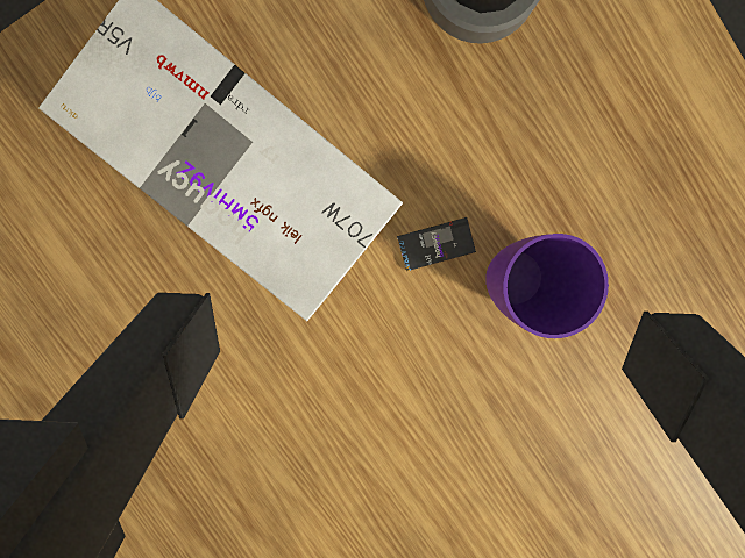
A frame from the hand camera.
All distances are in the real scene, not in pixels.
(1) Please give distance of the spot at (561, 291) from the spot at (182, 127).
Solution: ~0.27 m
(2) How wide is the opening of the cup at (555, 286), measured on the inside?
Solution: ~0.06 m
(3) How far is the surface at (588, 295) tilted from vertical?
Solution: ~2 deg
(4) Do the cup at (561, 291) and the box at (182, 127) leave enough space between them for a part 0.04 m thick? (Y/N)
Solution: Y
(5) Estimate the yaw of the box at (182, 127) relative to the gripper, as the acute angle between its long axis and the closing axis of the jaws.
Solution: ~37 deg
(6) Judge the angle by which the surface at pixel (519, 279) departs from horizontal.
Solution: ~0 deg
